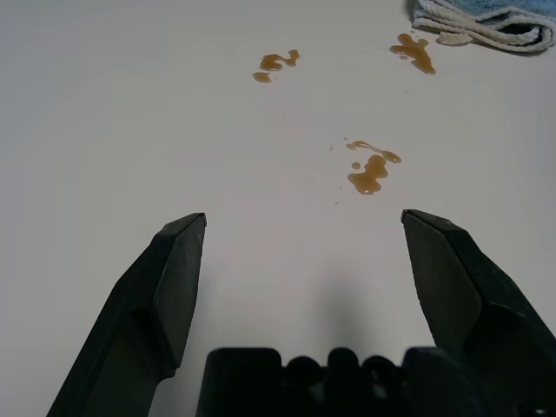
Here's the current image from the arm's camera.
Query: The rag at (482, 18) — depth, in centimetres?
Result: 35.9
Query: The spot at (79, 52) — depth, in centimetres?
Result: 31.0
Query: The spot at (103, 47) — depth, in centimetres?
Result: 32.0
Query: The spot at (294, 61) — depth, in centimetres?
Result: 32.4
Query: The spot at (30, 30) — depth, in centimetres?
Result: 33.2
